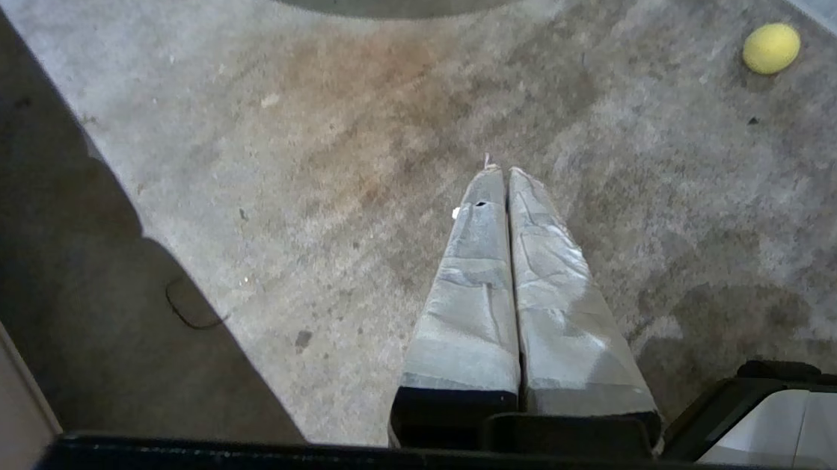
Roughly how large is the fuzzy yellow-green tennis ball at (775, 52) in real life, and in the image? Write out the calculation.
Physical size ≈ 6.4 cm
Edges: (754, 31), (788, 65)
Size in pixels = √((788 − 754)² + (65 − 31)²) = 48 px
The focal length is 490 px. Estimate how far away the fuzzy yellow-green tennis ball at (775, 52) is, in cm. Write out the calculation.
Distance = focal length × physical size ÷ size in pixels = 490 × 6.4 ÷ 48 = 65.3 cm
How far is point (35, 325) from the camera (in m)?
0.648
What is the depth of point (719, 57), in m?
0.691
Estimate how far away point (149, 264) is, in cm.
66.0
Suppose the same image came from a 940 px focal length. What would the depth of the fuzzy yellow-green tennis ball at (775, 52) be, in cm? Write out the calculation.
Distance = focal length × physical size ÷ size in pixels = 940 × 6.4 ÷ 48 = 125.3 cm
